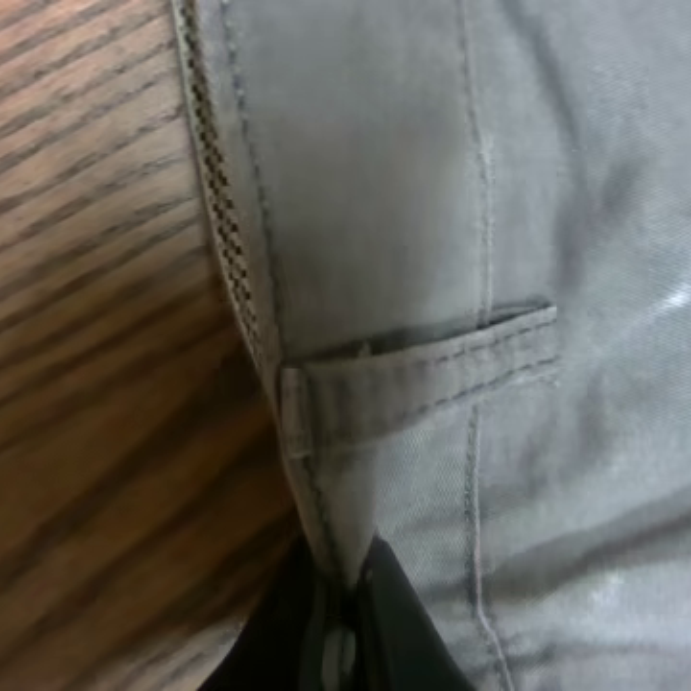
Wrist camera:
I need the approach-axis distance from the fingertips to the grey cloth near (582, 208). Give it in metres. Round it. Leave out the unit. 0.03
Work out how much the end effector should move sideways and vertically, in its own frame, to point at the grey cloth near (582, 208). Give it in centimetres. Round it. right by 4, up by 5
